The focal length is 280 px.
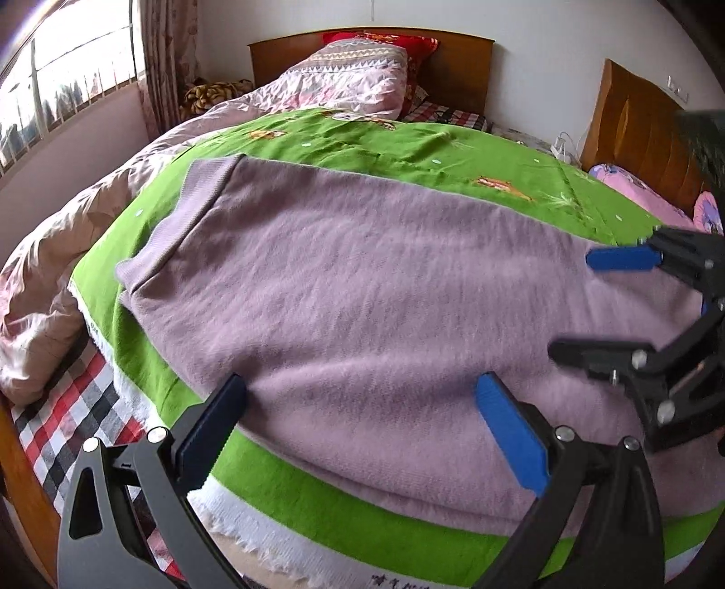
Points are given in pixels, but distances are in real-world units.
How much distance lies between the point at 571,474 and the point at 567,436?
18mm

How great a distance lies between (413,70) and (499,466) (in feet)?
4.649

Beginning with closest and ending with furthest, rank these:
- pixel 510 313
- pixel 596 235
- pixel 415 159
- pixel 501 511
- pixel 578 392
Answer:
pixel 501 511
pixel 578 392
pixel 510 313
pixel 596 235
pixel 415 159

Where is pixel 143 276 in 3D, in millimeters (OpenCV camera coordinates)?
(-143, -16, 144)

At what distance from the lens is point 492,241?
0.570 ft

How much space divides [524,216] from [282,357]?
0.640 feet

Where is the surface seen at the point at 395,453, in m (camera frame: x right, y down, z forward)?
(0.013, 0.058, 0.094)

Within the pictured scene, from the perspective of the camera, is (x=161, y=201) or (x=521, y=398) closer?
(x=521, y=398)

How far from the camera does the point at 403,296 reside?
14.3 cm

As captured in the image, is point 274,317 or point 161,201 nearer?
point 274,317

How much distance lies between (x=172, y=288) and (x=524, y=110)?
1664 millimetres

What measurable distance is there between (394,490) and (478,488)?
0.032 metres

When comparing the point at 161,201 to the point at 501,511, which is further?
the point at 161,201

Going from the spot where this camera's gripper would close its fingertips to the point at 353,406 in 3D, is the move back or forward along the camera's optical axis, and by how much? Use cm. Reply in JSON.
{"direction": "back", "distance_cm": 2.3}

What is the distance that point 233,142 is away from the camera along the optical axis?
288 mm

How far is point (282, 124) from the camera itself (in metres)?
0.331

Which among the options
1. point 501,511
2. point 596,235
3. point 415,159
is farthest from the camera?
point 415,159

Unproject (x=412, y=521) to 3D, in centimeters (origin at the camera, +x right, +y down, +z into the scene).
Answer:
(2.1, 8.9, 8.6)

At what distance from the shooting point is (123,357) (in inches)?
5.96

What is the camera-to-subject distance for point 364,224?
0.579ft

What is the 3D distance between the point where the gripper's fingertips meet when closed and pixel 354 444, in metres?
0.039

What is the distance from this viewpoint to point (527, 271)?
0.157 metres

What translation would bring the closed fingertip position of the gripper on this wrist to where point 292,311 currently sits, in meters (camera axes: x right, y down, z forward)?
(-0.034, -0.029, 0.009)

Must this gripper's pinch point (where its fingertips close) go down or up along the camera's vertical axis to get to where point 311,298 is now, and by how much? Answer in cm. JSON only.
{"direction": "up", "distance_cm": 3.6}

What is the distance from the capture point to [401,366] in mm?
120

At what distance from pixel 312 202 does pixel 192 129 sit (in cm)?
97.3

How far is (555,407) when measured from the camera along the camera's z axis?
3.91 inches
